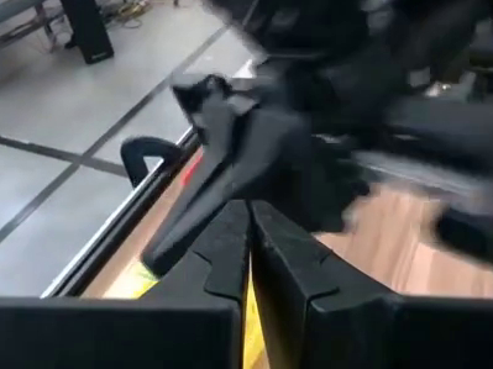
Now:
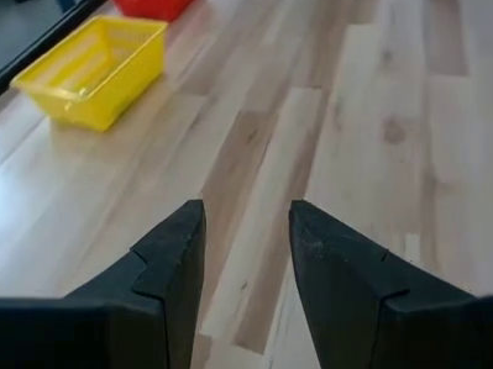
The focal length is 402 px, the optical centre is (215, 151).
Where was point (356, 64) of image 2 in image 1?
out of view
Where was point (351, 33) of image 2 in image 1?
out of view
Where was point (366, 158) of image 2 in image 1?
out of view
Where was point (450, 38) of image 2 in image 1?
out of view
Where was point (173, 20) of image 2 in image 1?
hidden
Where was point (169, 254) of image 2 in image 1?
on the gripper
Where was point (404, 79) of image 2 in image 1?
out of view
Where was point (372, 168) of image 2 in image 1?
out of view
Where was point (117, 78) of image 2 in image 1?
out of view
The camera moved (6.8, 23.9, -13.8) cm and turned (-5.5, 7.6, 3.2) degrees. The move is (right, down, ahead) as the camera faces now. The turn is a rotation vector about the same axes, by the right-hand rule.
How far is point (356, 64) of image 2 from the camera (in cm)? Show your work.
Same point in image 1: out of view, so can't triangulate
Estimated depth ~ 45.5 cm
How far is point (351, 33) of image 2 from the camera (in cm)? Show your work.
Same point in image 1: out of view, so can't triangulate
Estimated depth ~ 50.4 cm
